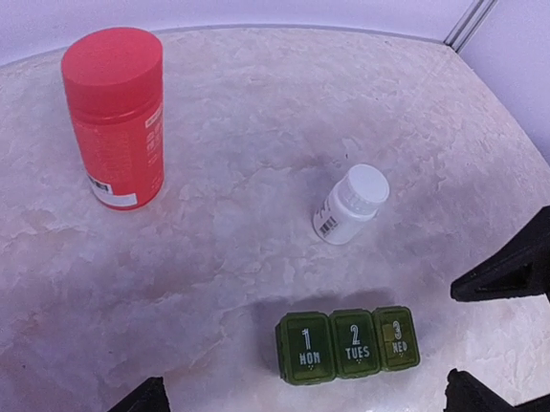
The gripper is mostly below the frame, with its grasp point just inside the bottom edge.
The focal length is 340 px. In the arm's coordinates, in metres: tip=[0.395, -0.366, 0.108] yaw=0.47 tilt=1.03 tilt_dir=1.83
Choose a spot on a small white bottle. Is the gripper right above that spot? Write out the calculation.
Small white bottle: pixel (354, 200)
Where the gripper would land: (249, 403)
Offset right in the image ≈ 0.049 m
Offset up in the image ≈ 0.113 m
Image right, in the arm's axes = (cos(yaw), sin(yaw)) = (cos(0.47), sin(0.47)) = (0.892, 0.453)
Image up, in the arm's axes = (-sin(yaw), cos(yaw)) = (-0.453, 0.892)
Move = offset right × image right + offset up × image up = 0.049 × (0.892, 0.453) + 0.113 × (-0.453, 0.892) = (-0.007, 0.123) m
Goal = tip + move = (0.395, -0.366) + (-0.007, 0.123) = (0.388, -0.243) m
Distance to move = √((-0.007)² + 0.123²) = 0.123 m
Lined up (within 0.02 m)? 0.123 ≥ 0.02, so no
